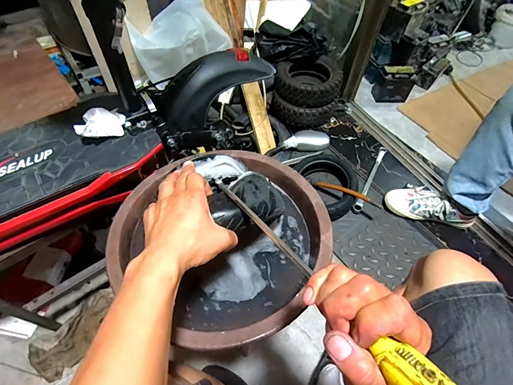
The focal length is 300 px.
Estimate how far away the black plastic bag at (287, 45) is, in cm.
120.3
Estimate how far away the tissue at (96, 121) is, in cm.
57.7
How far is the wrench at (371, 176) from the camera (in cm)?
106.6
